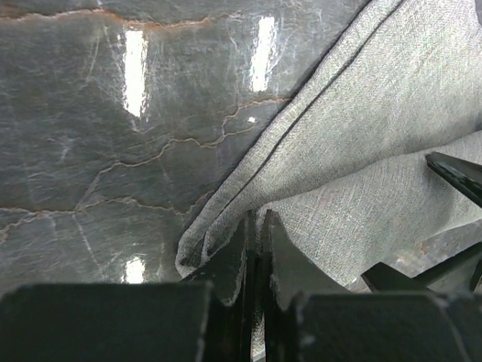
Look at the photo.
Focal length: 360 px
Query: For alignment with the beige-grey cloth at pixel 397,92, what lateral step should the arm take (centimeters)? Round it.
Result: 7 right
Query: How far does the hand have to reach forward to get level with the beige-grey cloth at pixel 397,92 (centimeters)? Round it.
Result: 7
